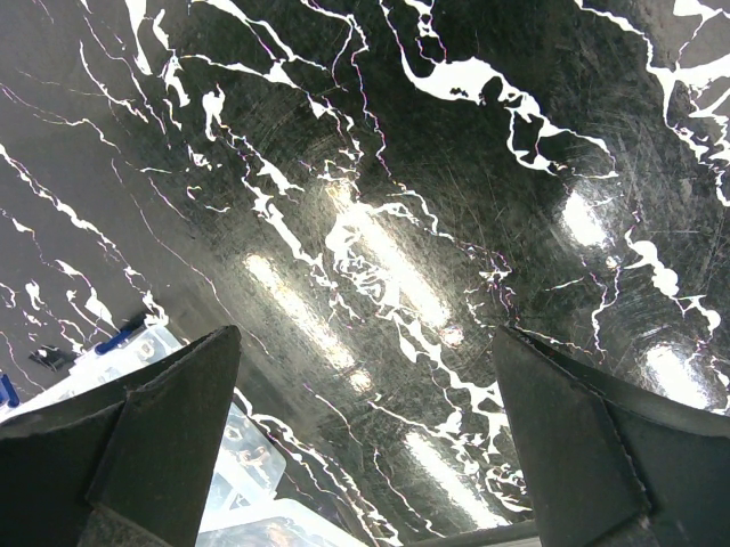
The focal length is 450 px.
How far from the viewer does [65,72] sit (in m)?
0.199

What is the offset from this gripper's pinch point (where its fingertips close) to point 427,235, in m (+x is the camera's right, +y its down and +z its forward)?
(0.027, -0.038, 0.045)

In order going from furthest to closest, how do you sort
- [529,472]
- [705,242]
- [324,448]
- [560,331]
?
[324,448]
[560,331]
[705,242]
[529,472]

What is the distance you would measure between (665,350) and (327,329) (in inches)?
6.16

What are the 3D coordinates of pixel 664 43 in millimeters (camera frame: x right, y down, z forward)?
(94, -75, 141)

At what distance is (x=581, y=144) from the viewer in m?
0.161

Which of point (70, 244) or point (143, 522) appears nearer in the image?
point (143, 522)

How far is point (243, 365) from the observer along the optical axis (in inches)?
10.39

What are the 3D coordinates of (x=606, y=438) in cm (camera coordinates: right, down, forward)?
(4.2, 2.8, 7.9)

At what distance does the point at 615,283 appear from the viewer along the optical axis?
183mm

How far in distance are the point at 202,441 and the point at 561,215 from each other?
150 mm

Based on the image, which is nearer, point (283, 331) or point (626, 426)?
point (626, 426)

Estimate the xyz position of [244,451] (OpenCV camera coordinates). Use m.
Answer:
(-0.082, 0.114, 0.291)

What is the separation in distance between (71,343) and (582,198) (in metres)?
0.317

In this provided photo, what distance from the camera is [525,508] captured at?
264 millimetres

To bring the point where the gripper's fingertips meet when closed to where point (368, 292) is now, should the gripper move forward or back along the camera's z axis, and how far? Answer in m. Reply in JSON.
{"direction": "forward", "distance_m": 0.067}

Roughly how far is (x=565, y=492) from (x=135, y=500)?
0.087m

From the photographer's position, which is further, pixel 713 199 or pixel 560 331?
pixel 560 331

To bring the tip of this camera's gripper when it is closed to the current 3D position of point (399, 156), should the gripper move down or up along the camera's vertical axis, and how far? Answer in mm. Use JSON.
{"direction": "up", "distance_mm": 69}

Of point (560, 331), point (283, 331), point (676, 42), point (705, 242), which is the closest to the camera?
point (676, 42)

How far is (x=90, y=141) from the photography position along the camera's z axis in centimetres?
21.4

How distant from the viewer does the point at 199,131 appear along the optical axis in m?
0.197

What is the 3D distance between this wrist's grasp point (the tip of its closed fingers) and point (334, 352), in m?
0.096

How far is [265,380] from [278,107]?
15.7 centimetres

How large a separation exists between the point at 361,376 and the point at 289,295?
2.36 inches

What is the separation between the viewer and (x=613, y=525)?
7.7 cm

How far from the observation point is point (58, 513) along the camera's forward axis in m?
0.064
